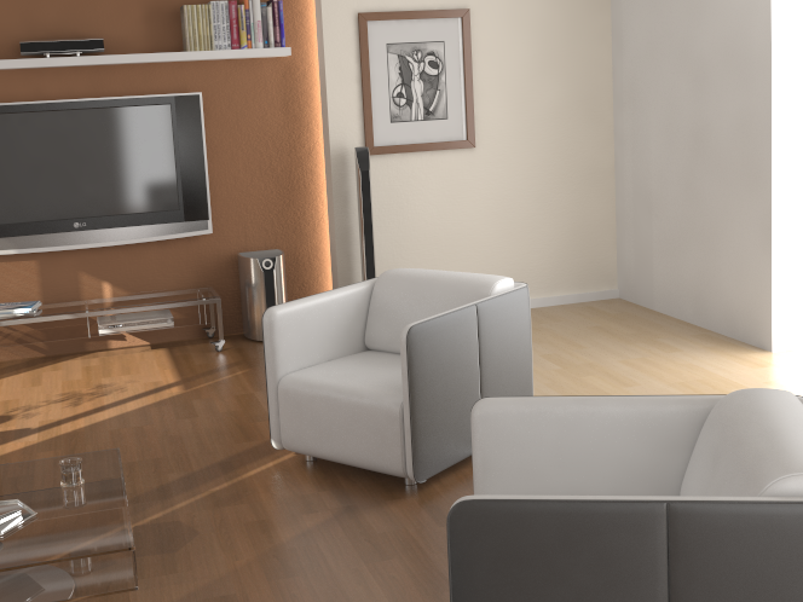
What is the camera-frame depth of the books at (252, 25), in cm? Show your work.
Opposite edges: (253, 0), (253, 48)
True span across the line of sight ≈ 31.9 cm
Span in pixels = 48 − 0 = 48 px
Focal length ≈ 1070 px
Distance = focal length × true span ÷ span in pixels = 1070 × 31.9 ÷ 48 = 711.1 cm
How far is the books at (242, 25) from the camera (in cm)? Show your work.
Opposite edges: (242, 4), (246, 49)
True span across the line of sight ≈ 27.6 cm
Span in pixels = √((246 − 242)² + (49 − 4)²) = 45 px
Distance = focal length × true span ÷ span in pixels = 1070 × 27.6 ÷ 45 = 656.3 cm
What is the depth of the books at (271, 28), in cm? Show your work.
Opposite edges: (268, 5), (272, 48)
True span across the line of sight ≈ 26.8 cm
Span in pixels = √((272 − 268)² + (48 − 5)²) = 43 px
Distance = focal length × true span ÷ span in pixels = 1070 × 26.8 ÷ 43 = 666.9 cm
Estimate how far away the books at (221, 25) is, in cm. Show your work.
Opposite edges: (219, 0), (222, 49)
True span across the line of sight ≈ 30.3 cm
Span in pixels = √((222 − 219)² + (49 − 0)²) = 49 px
Distance = focal length × true span ÷ span in pixels = 1070 × 30.3 ÷ 49 = 661.7 cm
